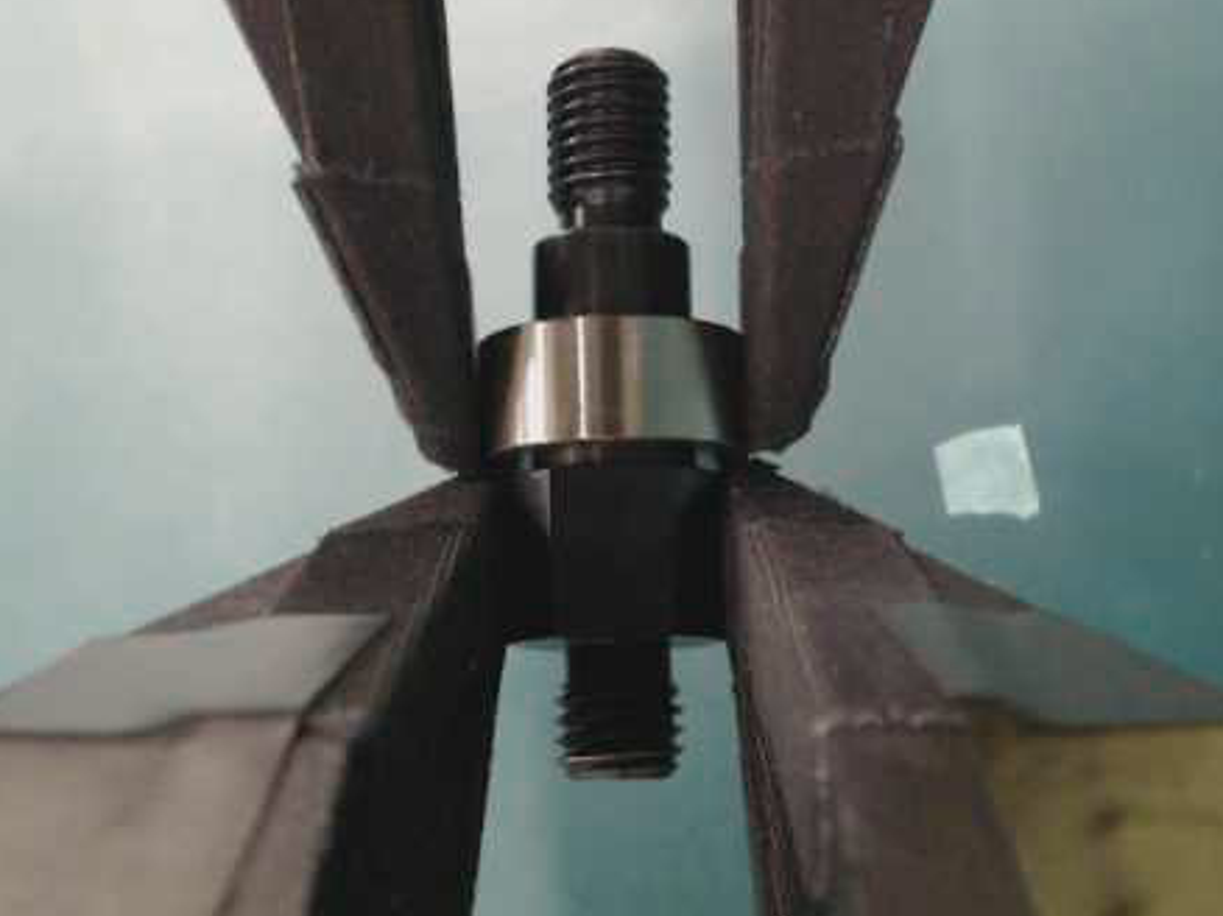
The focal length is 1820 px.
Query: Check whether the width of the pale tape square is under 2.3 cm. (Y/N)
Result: Y
